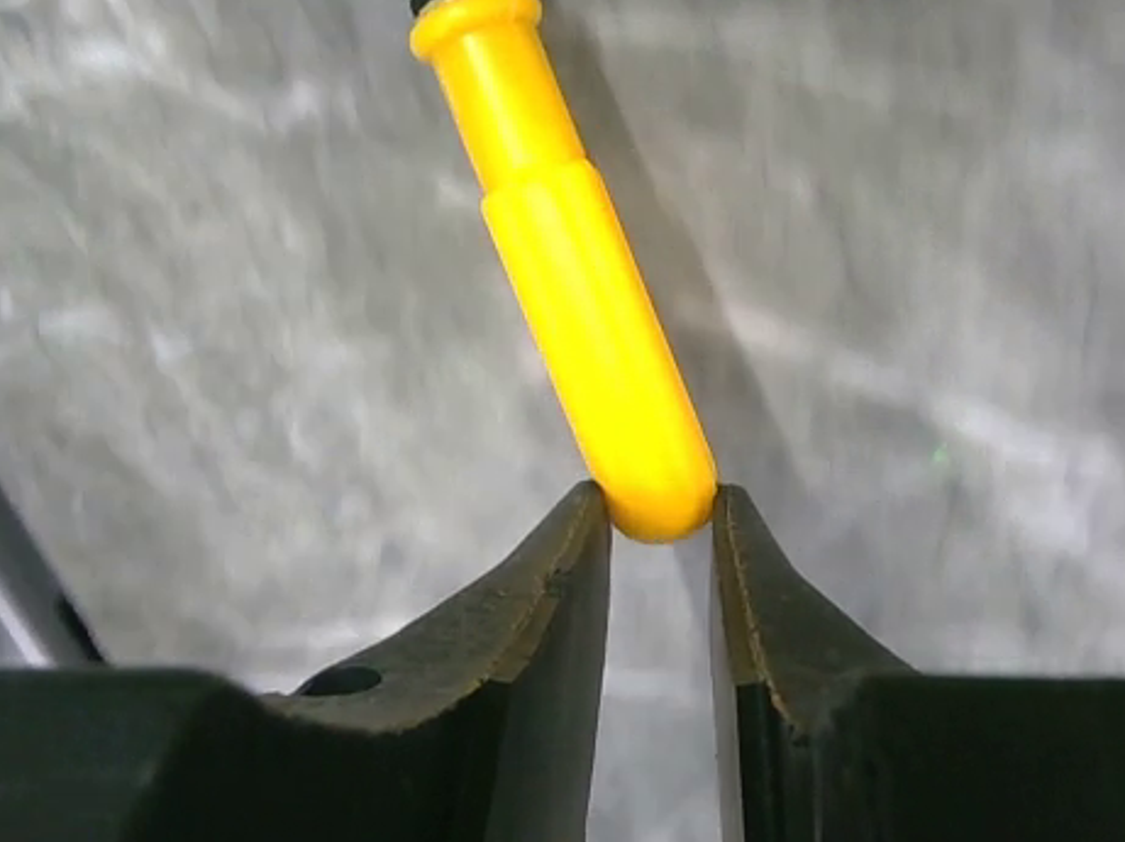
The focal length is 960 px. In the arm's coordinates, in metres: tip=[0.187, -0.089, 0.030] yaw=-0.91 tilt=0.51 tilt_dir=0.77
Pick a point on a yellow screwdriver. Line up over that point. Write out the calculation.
Yellow screwdriver: pixel (552, 218)
Spot straight below the gripper: (657, 496)
Offset right in the image ~ -0.013 m
Offset up in the image ~ 0.044 m
Image right, in the arm's axes = (cos(yaw), sin(yaw)) = (cos(-0.91), sin(-0.91)) = (0.614, -0.790)
Image up, in the arm's axes = (-sin(yaw), cos(yaw)) = (0.790, 0.614)
Move = offset right * image right + offset up * image up = -0.013 * (0.614, -0.790) + 0.044 * (0.790, 0.614) = (0.027, 0.037) m
Target = tip + move = (0.187, -0.089) + (0.027, 0.037) = (0.214, -0.052) m
Distance to move = sqrt(0.027**2 + 0.037**2) = 0.046 m
Lined up before the move (within 0.02 m)? 0.046 >= 0.02, so no
